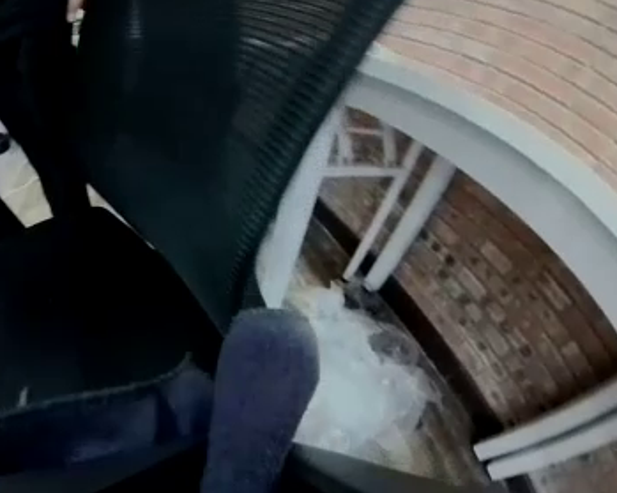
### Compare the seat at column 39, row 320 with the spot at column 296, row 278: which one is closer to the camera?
The seat at column 39, row 320, I think.

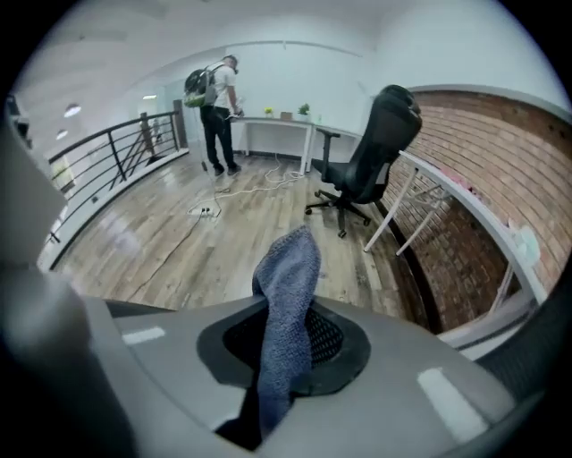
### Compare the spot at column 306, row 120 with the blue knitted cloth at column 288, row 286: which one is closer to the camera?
The blue knitted cloth at column 288, row 286, I think.

